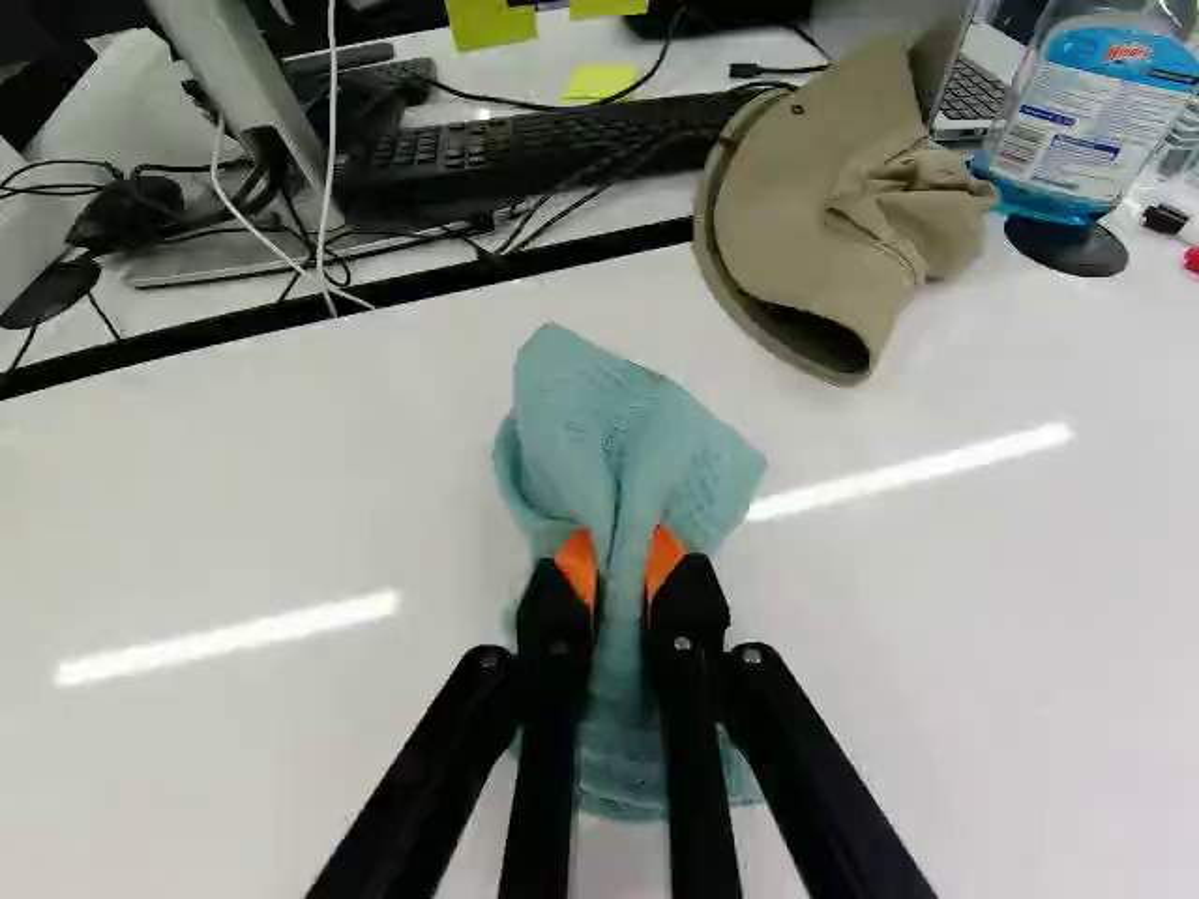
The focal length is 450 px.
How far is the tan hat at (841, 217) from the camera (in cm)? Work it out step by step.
Actual span ~ 21.2 cm
Endpoints: (716, 297), (947, 151)
Span in pixels = sqrt((947 - 716)**2 + (297 - 151)**2) = 273 px
Distance from the camera = focal length * actual span / span in pixels = 450 * 21.2 / 273 = 34.9 cm
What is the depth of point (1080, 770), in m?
0.170
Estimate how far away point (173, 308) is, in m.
0.344
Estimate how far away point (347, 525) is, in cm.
24.3
